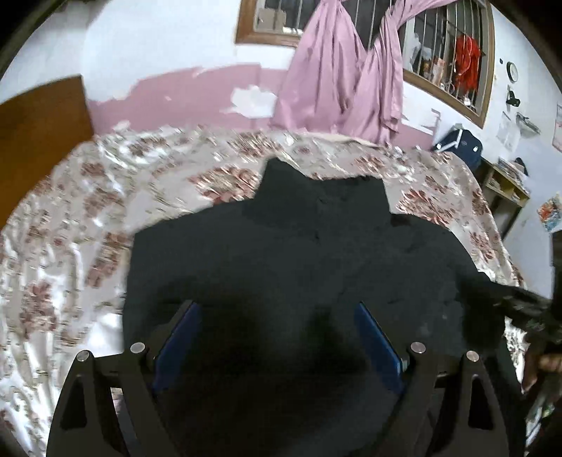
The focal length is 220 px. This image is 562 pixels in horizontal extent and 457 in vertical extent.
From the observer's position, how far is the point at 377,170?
26.64 inches

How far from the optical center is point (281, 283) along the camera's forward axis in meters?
0.211

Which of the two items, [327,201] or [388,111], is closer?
[327,201]

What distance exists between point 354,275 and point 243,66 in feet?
3.340

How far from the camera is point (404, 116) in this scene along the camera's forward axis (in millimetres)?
906

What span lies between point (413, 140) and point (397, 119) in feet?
0.773

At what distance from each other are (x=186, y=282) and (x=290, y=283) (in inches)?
4.00

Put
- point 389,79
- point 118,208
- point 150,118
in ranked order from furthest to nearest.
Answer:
point 150,118 > point 389,79 > point 118,208

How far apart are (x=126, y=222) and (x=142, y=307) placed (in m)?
0.209

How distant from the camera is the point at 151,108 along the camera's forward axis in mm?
799

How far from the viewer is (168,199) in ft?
1.112

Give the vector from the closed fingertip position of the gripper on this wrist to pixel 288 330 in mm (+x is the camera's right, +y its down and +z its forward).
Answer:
(9, 40, 48)

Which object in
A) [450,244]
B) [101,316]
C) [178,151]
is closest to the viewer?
[101,316]

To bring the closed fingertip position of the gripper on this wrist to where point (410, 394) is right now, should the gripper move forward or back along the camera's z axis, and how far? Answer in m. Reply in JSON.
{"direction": "back", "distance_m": 0.085}

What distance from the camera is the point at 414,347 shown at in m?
0.066

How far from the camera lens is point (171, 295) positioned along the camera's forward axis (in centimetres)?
17.9

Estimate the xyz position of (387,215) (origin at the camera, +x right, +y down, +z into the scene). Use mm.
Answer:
(183, -50, 327)

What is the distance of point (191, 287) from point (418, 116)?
1.395m

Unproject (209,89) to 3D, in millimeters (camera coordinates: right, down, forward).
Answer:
(-323, -737, 793)

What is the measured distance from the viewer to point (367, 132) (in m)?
0.927

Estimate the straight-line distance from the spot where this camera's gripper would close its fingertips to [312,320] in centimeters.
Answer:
7.5

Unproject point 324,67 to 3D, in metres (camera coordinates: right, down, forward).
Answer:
(0.211, -0.796, 0.712)

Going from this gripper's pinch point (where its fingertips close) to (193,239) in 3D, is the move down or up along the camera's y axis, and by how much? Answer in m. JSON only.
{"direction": "up", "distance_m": 0.041}

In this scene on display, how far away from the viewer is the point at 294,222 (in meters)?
0.277

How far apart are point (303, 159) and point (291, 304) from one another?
1.960ft

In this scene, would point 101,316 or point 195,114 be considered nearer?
point 101,316

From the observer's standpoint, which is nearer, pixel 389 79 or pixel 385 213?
pixel 385 213
